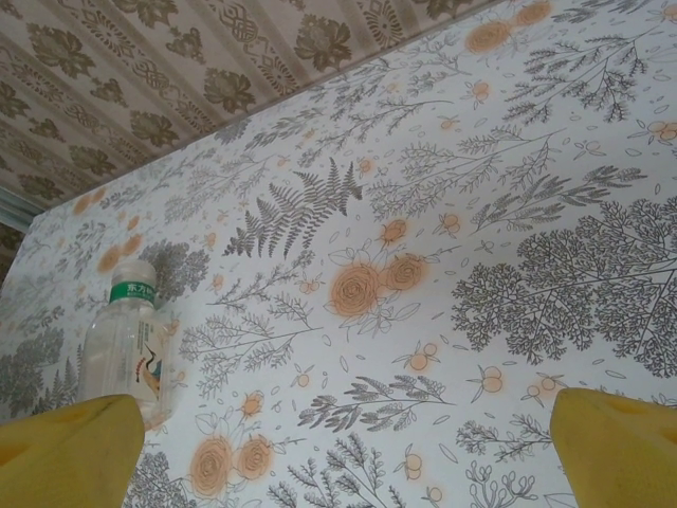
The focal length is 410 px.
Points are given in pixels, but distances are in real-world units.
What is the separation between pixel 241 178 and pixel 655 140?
373 mm

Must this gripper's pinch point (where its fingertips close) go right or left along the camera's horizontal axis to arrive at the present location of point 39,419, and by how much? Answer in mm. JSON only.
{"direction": "left", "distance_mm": 58}

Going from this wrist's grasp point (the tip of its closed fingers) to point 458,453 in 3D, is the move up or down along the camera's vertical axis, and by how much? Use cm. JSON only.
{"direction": "down", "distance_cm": 7.9}

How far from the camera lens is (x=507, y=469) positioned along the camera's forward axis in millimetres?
221

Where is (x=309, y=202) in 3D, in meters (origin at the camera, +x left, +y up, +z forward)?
(0.030, 0.048, 0.392)

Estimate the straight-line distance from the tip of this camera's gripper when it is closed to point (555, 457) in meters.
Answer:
0.177

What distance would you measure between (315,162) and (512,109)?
18.5 centimetres

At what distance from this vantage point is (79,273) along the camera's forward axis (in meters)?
0.544

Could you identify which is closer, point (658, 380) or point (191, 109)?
point (658, 380)

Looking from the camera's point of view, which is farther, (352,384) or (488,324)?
(352,384)

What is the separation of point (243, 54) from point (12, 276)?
515mm

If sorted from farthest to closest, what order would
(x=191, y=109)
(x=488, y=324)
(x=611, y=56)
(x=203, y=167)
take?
1. (x=191, y=109)
2. (x=203, y=167)
3. (x=611, y=56)
4. (x=488, y=324)

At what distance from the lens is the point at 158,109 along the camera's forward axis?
1.832ft

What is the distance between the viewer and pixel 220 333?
14.53 inches

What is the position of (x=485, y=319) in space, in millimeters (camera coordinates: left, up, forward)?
(-92, -42, 263)

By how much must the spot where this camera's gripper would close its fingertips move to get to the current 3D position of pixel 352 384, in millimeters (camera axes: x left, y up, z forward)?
(-7, -55, 193)

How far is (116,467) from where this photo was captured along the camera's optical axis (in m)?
0.085

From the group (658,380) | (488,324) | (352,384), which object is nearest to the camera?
(658,380)

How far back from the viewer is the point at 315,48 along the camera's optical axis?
18.77 inches

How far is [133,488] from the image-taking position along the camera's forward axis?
33.6cm

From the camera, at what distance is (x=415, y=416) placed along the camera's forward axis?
0.841ft

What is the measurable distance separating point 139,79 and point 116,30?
2.56 inches

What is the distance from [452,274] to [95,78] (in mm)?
509

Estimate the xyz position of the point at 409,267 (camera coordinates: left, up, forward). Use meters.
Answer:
(-0.051, -0.010, 0.307)

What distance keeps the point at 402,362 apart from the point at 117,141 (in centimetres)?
55.7

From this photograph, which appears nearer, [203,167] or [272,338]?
[272,338]

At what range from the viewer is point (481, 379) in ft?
0.812
